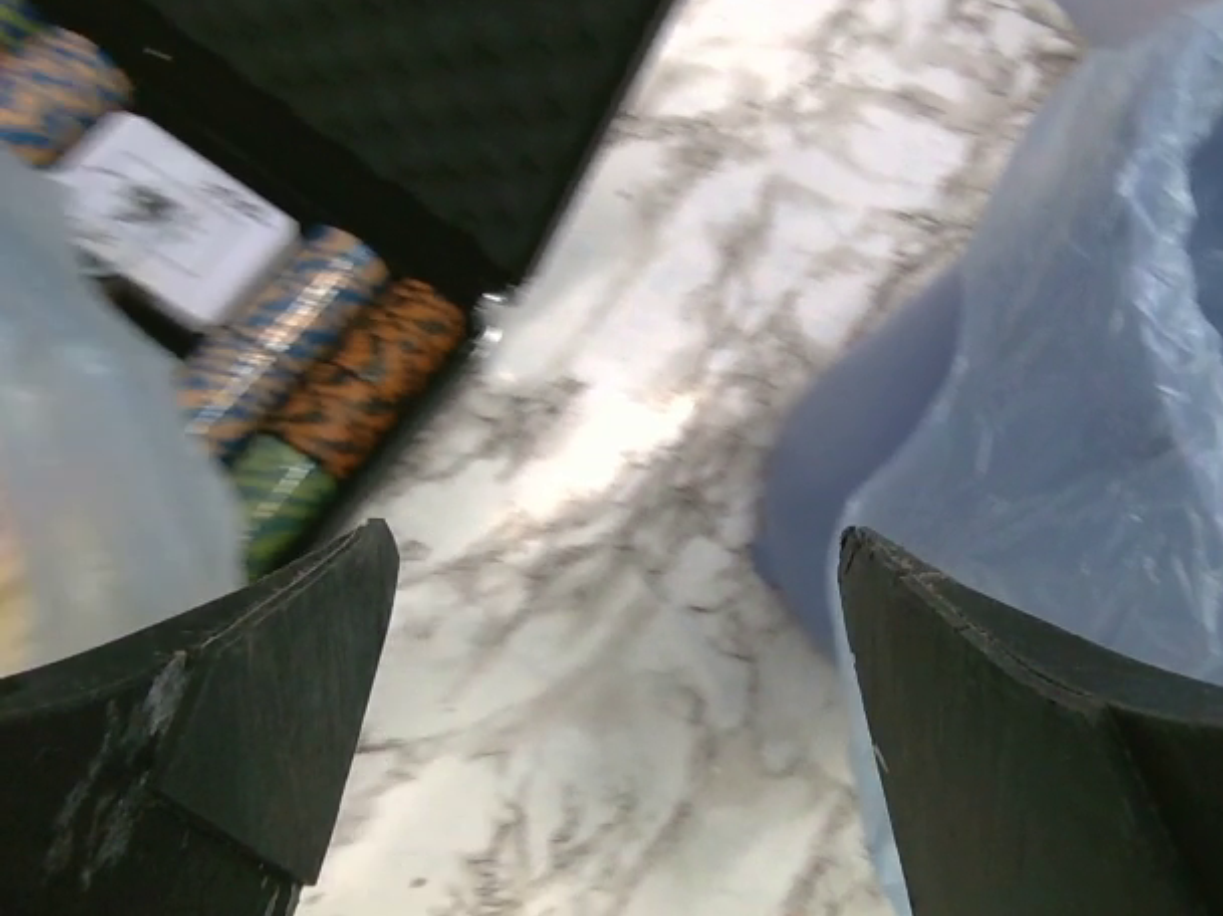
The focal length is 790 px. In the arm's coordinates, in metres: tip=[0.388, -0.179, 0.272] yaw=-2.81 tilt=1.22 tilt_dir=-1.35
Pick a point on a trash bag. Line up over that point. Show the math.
Trash bag: at (1091, 469)
Where the gripper would land: (477, 650)
Offset right in the image ≈ 0.119 m
Offset up in the image ≈ 0.027 m
Image right, in the arm's axes = (cos(yaw), sin(yaw)) = (cos(-2.81), sin(-2.81)) = (-0.946, -0.326)
Image up, in the arm's axes = (-sin(yaw), cos(yaw)) = (0.326, -0.946)
Move = offset right × image right + offset up × image up = 0.119 × (-0.946, -0.326) + 0.027 × (0.326, -0.946) = (-0.104, -0.064) m
Target = tip + move = (0.388, -0.179) + (-0.104, -0.064) = (0.284, -0.243) m
Distance to move = √((-0.104)² + (-0.064)²) = 0.122 m
Lined up already (within 0.02 m)? 0.122 ≥ 0.02, so no
